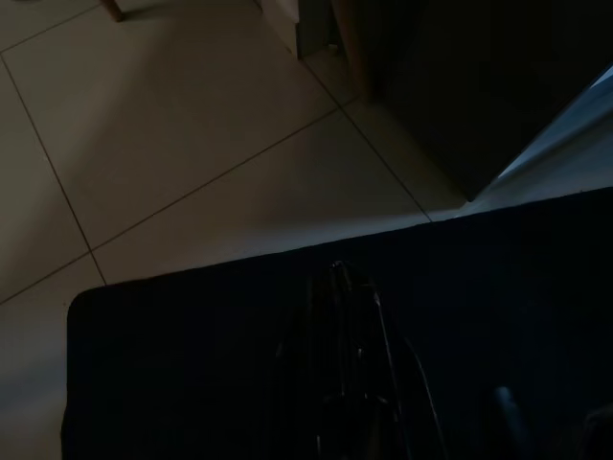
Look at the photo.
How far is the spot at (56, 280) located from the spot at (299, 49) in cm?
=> 67.5 centimeters
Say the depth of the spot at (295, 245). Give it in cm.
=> 75.5 centimeters
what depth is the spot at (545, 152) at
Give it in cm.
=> 75.2 centimeters
